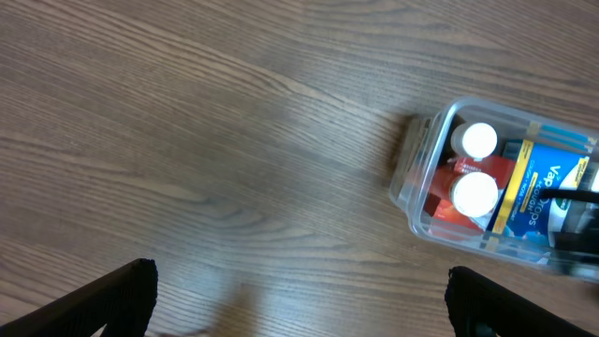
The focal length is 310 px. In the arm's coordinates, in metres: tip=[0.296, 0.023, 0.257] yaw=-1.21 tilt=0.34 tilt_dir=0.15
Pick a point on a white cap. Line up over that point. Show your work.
White cap: at (474, 192)
Spot straight below the gripper: (283, 170)
Gap right in the picture ≈ 0.141 m
Gap up in the picture ≈ 0.002 m
Picture right, in the arm's axes = (cos(yaw), sin(yaw)) = (cos(-1.21), sin(-1.21)) = (0.353, -0.936)
Picture up, in the arm's axes = (-sin(yaw), cos(yaw)) = (0.936, 0.353)
Move = gap right × picture right + gap up × picture up = 0.141 × (0.353, -0.936) + 0.002 × (0.936, 0.353) = (0.052, -0.131) m
New position = tip + move = (0.296, 0.023) + (0.052, -0.131) = (0.348, -0.108) m
Distance to move = √(0.052² + (-0.131)²) = 0.141 m
Lined up before the move (within 0.02 m)? 0.141 ≥ 0.02, so no
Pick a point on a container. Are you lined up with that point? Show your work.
Container: at (517, 124)
Spot straight below the gripper: (283, 170)
Gap right in the picture ≈ 0.215 m
Gap up in the picture ≈ 0.055 m
Picture right, in the arm's axes = (cos(yaw), sin(yaw)) = (cos(-1.21), sin(-1.21)) = (0.353, -0.936)
Picture up, in the arm's axes = (-sin(yaw), cos(yaw)) = (0.936, 0.353)
Move = gap right × picture right + gap up × picture up = 0.215 × (0.353, -0.936) + 0.055 × (0.936, 0.353) = (0.127, -0.182) m
New position = tip + move = (0.296, 0.023) + (0.127, -0.182) = (0.423, -0.159) m
Distance to move = √(0.127² + (-0.182)²) = 0.222 m
Lined up (within 0.02 m)? 0.222 ≥ 0.02, so no
